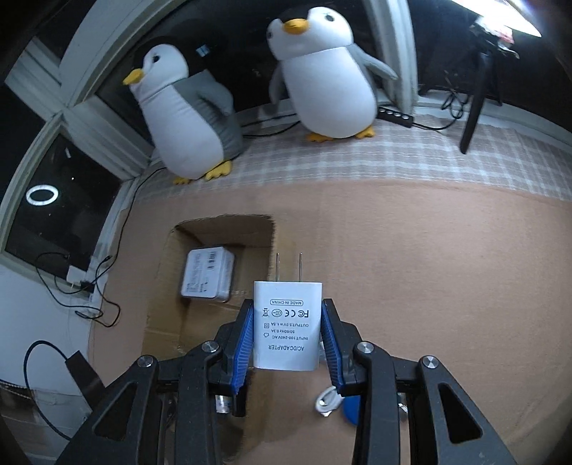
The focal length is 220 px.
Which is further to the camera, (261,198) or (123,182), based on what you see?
(123,182)

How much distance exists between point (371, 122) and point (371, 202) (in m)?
0.134

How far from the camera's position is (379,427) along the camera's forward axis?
4.0cm

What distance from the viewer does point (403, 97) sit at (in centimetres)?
25.3

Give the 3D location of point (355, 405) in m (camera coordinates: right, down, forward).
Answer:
(0.064, 0.147, 0.162)

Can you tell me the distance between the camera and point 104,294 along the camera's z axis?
16.44 inches

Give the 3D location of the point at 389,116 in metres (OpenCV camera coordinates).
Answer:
(0.164, -0.212, 0.280)

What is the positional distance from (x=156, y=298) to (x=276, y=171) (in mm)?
254

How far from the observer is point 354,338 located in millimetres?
84

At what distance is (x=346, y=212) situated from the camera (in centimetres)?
25.6

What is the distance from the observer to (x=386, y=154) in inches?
10.53

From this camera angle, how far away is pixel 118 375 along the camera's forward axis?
0.307 meters

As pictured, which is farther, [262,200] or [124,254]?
[124,254]

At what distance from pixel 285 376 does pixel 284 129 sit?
38.7 cm

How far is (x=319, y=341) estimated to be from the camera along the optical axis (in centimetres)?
10.7

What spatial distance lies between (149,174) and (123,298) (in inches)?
14.28

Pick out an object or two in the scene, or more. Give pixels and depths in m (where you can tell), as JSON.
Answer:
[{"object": "box", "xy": [161, 286], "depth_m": 0.258}, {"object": "white cable", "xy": [327, 401]}]

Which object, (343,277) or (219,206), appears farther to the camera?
(219,206)
